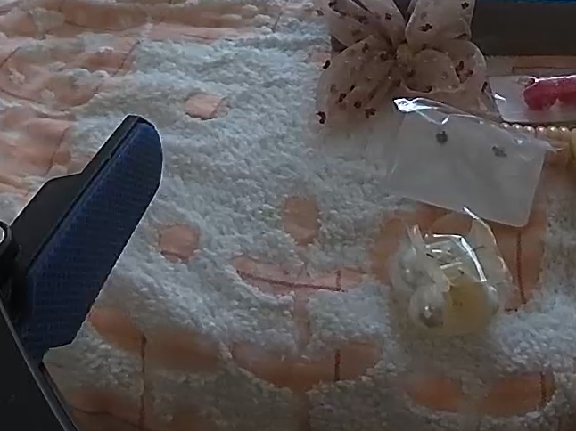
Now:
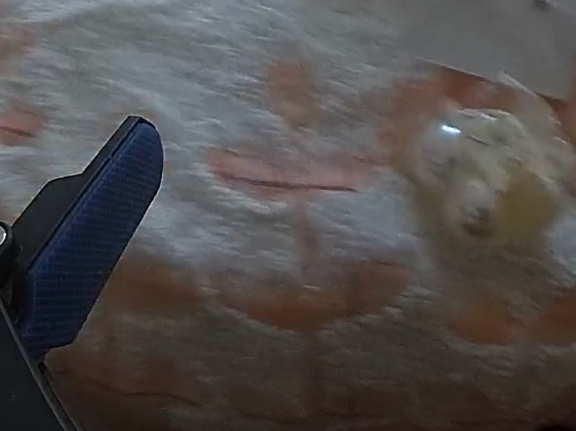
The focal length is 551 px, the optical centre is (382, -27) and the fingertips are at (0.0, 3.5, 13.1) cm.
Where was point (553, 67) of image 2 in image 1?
[510, 201]
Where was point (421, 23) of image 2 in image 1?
[404, 168]
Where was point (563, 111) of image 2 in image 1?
[519, 236]
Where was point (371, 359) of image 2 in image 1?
[348, 415]
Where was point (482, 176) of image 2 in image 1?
[433, 282]
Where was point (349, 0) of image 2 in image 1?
[350, 149]
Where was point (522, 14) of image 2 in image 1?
[484, 161]
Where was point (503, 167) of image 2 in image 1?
[447, 276]
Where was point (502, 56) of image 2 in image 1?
[467, 193]
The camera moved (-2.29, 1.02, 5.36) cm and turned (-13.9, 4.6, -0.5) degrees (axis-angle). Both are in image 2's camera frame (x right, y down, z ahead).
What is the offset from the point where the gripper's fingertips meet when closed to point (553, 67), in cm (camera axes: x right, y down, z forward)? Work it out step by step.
In image 1: (510, 201)
Lens distortion: large, but it mostly cancels out here
With the camera's turn undone = (510, 201) rotated by (13.9, -4.6, 0.5) degrees = (456, 55)
Shift in x = 456 - 553 = -97 px
Pixels from centre = 456 - 382 = 74 px
Depth = (focal length × move right - pixels from centre × move ahead) / shift = (551 × (-2.29) - 74 × 5.36) / (-97) = (-1261.79 - 396.64) / (-97) = -1658.43 / (-97) = 17.1 cm
Right of the camera ≈ 5.5 cm
Down from the camera ≈ 3.0 cm
Offset = (right, down, depth) - fingertips = (5.5, 3.0, 17.1) - (0.0, 3.5, 13.1) = (5.5, -0.5, 4.0) cm
Between the fingers? no
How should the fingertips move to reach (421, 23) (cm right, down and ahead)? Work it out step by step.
In image 1: (404, 168)
Lens distortion: small
With the camera's turn undone = (404, 168) rotated by (13.9, -4.6, 0.5) degrees = (358, 27)
Shift in x = 358 - 421 = -63 px
Pixels from centre = 358 - 382 = -24 px
Depth = (focal length × move right - pixels from centre × move ahead) / shift = (551 × (-2.29) - (-24) × 5.36) / (-63) = (-1261.79 - (-128.64)) / (-63) = -1133.15 / (-63) = 18.0 cm
Right of the camera = (x - centre x) × depth / focal length = (421 - 382) × 18.0 / 551 = 1.3 cm
Down from the camera = (y - centre y) × depth / focal length = (23 - (-27)) × 18.0 / 551 = 1.6 cm
Offset = (right, down, depth) - fingertips = (1.3, 1.6, 18.0) - (0.0, 3.5, 13.1) = (1.3, -1.9, 4.9) cm
Between the fingers? no
